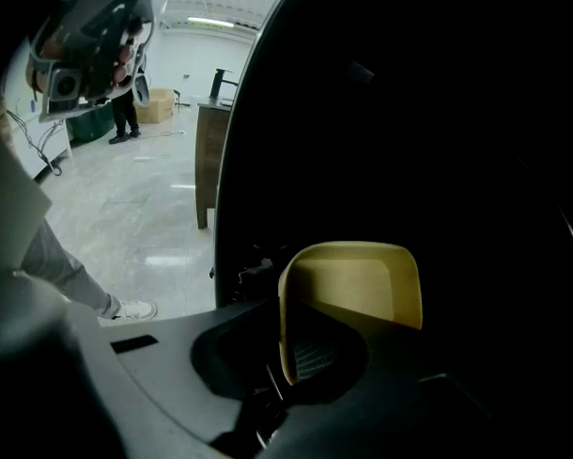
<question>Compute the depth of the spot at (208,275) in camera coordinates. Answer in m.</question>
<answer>0.881 m</answer>
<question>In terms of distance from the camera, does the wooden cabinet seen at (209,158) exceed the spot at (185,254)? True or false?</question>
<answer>false</answer>
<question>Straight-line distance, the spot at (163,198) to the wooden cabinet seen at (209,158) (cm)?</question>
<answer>85.5 cm</answer>
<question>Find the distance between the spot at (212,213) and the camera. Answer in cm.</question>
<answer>115.9 cm</answer>
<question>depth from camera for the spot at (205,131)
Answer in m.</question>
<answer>0.504 m</answer>
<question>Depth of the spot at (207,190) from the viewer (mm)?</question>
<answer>774 mm</answer>
